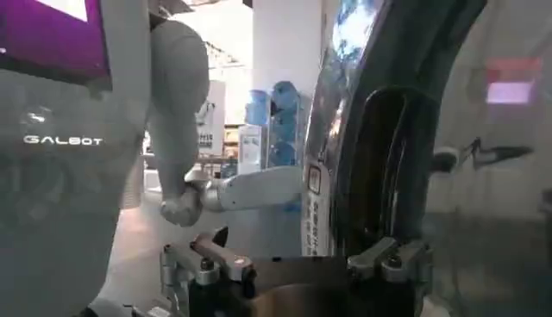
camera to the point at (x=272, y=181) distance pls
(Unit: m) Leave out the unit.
0.545
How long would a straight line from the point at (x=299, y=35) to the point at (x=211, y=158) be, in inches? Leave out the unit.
76.9
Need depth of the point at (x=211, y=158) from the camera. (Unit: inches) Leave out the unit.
151.1
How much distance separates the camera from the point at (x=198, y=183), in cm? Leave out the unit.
60.2
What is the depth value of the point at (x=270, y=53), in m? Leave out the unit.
3.695
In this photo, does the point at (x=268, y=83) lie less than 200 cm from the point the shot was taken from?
no
